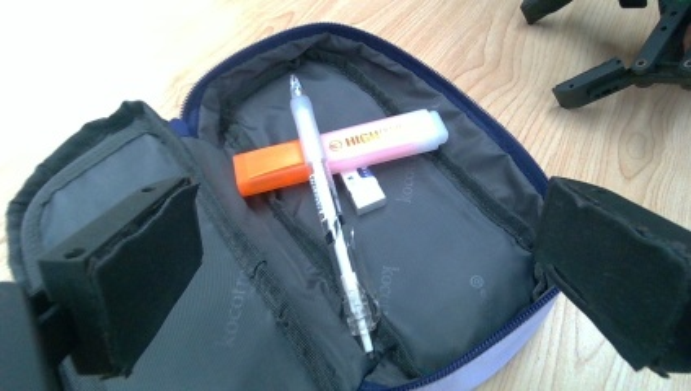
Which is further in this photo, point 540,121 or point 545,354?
point 540,121

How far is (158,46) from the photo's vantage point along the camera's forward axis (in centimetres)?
27.4

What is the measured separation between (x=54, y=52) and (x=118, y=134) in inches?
5.82

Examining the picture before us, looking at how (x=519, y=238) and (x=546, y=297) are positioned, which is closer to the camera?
(x=546, y=297)

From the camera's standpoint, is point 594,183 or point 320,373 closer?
point 320,373

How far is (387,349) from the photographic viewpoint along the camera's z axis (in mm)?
166

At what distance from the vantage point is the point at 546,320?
0.603 feet

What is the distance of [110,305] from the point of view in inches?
2.47

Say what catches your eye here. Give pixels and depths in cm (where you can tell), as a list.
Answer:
- clear pen (330, 209)
- highlighter (343, 150): 19.5 cm
- small white eraser (364, 191): 19.8 cm

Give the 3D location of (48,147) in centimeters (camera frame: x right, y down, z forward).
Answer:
(-19.2, -3.1, 22.6)

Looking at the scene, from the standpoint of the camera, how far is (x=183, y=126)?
0.196m

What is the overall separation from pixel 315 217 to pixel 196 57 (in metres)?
0.168

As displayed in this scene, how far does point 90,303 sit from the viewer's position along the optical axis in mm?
60

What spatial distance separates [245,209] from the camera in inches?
7.47

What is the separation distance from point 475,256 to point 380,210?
0.056 metres

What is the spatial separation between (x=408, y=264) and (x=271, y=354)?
0.082 metres

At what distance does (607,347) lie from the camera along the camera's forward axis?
17.9cm

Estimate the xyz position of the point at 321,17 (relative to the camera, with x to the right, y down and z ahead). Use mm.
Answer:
(-20, -151, 298)
